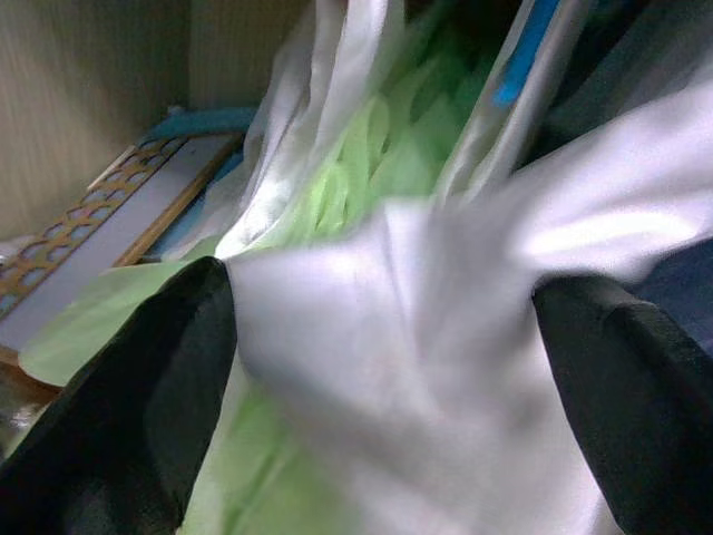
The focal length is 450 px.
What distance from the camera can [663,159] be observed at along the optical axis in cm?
8.3

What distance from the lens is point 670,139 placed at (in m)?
0.082

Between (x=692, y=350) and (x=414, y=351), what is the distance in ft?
0.173

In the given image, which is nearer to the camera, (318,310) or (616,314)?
(616,314)

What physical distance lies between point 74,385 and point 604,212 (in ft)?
0.305

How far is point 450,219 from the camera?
100mm

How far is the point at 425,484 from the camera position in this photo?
0.332ft

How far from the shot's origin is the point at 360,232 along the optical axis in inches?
4.14

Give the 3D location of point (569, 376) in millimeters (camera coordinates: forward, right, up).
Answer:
(86, 41, -21)

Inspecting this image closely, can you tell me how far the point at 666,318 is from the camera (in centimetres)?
6.8

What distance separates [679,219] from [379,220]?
0.059 meters

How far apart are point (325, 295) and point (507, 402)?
46 millimetres

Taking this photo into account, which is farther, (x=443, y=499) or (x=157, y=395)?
(x=443, y=499)

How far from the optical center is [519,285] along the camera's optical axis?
91mm

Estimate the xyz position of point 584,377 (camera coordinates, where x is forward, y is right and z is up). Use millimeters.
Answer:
(81, 41, -20)

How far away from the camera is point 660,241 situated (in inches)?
3.36

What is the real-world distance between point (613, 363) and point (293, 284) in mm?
62

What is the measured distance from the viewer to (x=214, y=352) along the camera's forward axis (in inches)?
3.21

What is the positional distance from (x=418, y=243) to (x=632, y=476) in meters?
0.057

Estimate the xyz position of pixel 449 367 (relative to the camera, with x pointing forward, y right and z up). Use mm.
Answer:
(101, 21, -23)

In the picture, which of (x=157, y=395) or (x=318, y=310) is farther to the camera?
(x=318, y=310)
